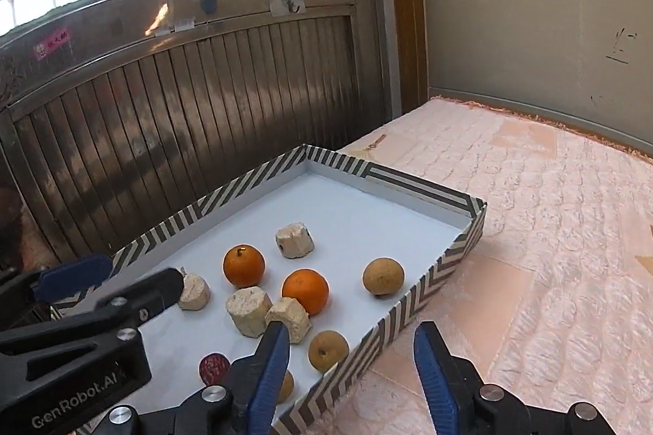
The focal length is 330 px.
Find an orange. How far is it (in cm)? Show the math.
Pixel: (306, 286)
Edge pixels: (288, 276), (326, 302)
Span in pixels = √((326 - 288)² + (302 - 276)²) = 46 px
True span ≈ 3.1 cm
Distance from the camera = focal length × true span / span in pixels = 330 × 3.1 / 46 = 22.2 cm
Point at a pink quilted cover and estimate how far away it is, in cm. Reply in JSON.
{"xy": [596, 288], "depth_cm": 20.7}
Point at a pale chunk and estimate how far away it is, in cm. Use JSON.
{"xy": [247, 307], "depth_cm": 20.5}
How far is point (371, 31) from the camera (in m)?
0.60
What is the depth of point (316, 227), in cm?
30.0
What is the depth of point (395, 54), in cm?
64.7
